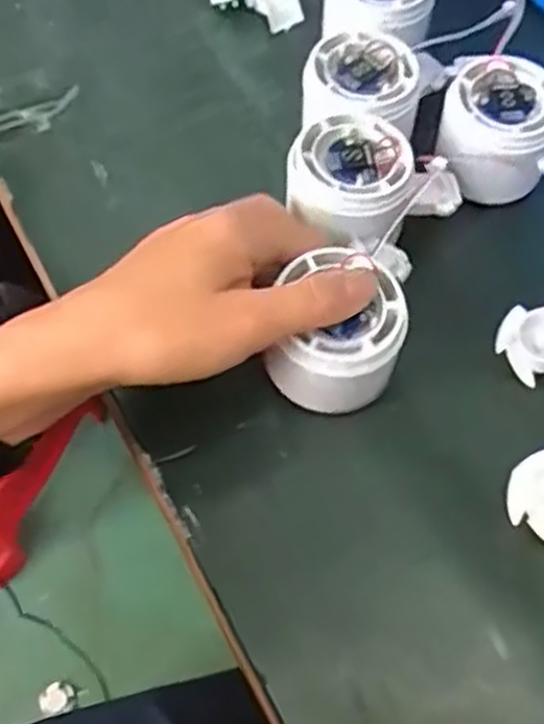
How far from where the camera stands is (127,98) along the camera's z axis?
1.518 ft

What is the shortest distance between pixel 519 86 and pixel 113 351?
0.25 meters

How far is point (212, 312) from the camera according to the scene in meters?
0.29

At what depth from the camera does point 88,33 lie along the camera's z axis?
0.49 metres

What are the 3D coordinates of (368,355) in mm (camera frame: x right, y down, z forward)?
(39, -3, 318)

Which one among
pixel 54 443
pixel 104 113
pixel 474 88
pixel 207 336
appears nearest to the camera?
pixel 207 336

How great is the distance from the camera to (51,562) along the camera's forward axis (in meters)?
1.04

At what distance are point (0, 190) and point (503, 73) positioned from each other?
0.856ft

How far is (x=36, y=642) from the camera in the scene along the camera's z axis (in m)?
1.03

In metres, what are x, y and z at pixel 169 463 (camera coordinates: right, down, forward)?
(-0.044, 0.045, 0.348)

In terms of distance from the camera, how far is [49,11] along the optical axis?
49.7 centimetres

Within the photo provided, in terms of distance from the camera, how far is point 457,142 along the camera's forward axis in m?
0.36

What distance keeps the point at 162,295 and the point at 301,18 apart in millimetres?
280

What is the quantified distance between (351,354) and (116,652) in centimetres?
79.4

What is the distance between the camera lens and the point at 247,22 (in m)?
0.49

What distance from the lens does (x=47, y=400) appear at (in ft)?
0.97

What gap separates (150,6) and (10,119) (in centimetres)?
12.0

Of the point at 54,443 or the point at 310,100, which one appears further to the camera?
the point at 54,443

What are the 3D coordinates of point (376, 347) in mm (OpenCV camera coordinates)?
(43, -6, 319)

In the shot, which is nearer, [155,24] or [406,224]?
[406,224]

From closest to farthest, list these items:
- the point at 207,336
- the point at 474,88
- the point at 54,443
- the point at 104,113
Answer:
the point at 207,336 → the point at 474,88 → the point at 104,113 → the point at 54,443

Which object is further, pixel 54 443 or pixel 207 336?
pixel 54 443

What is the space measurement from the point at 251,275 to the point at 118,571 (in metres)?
0.79
